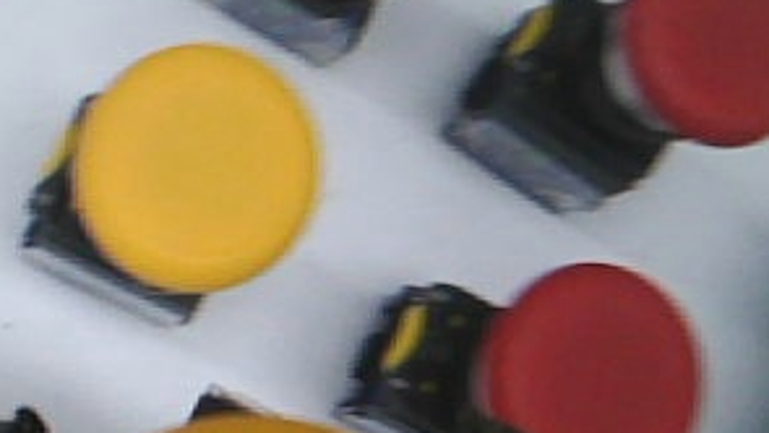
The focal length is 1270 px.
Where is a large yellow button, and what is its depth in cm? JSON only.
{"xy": [199, 144], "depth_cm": 19.1}
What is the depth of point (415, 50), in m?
0.285
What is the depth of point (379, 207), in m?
0.278
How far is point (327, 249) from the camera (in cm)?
27.4
